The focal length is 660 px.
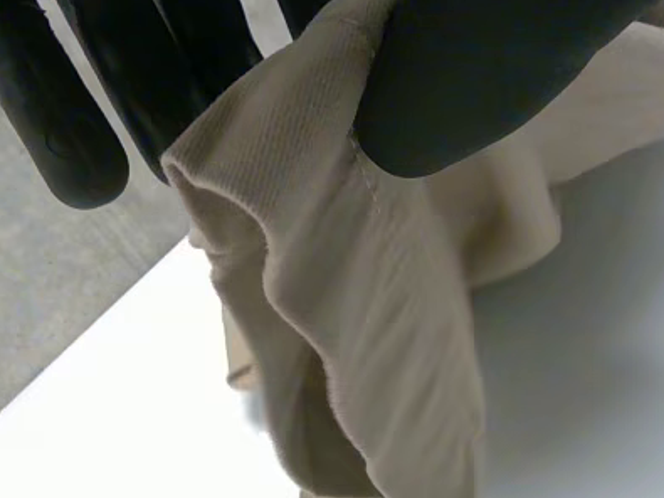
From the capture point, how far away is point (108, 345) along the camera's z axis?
674 millimetres

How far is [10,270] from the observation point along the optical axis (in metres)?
0.702

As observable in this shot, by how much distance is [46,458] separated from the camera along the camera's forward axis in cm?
56.4

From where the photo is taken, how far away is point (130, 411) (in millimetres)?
546

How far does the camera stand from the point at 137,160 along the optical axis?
0.770 metres

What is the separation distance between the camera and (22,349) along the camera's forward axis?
717mm

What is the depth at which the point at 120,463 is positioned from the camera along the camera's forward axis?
0.496 meters

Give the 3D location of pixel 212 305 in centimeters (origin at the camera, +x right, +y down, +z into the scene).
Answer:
(-11.1, 5.2, 61.0)

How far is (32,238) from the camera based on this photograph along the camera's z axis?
71.1cm

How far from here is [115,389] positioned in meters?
0.593
